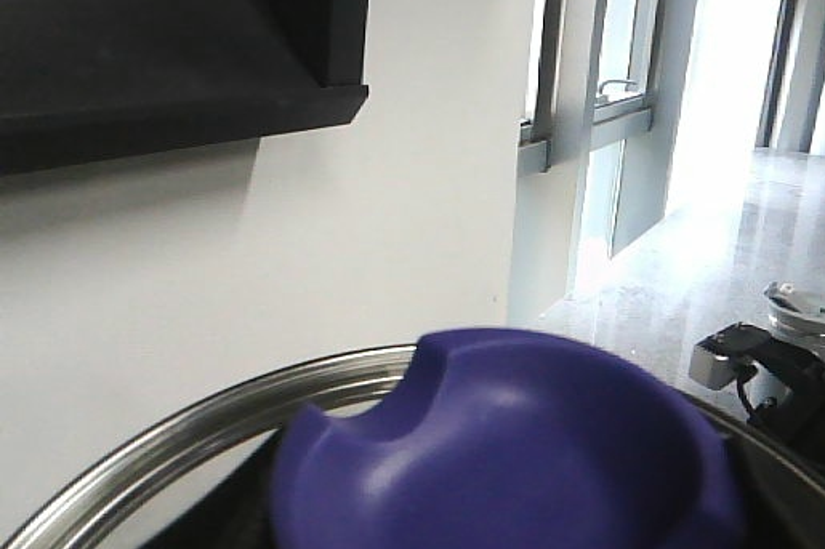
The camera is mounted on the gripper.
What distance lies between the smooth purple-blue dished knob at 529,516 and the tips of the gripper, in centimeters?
I'd put it at 2.0 centimeters.
